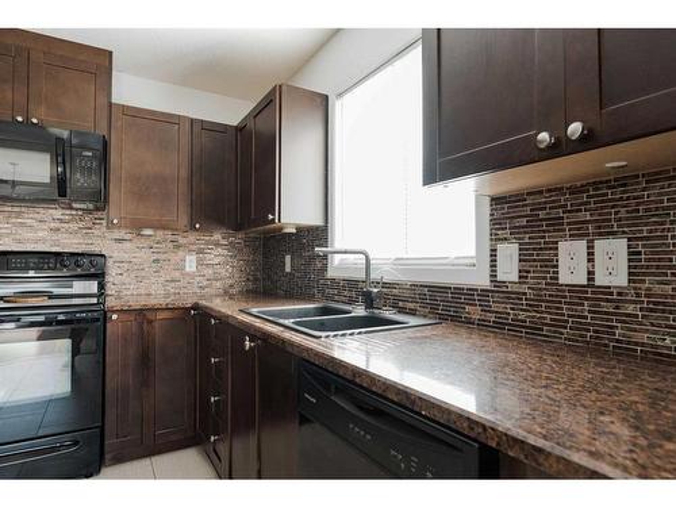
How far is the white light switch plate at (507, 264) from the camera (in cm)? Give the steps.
Endpoints: (507, 242), (507, 282)
Real size ≈ 13.6 cm
Size in pixels = 282 - 242 = 40 px
Focal length ≈ 390 px
Distance = focal length × real size / size in pixels = 390 × 13.6 / 40 = 132.6 cm
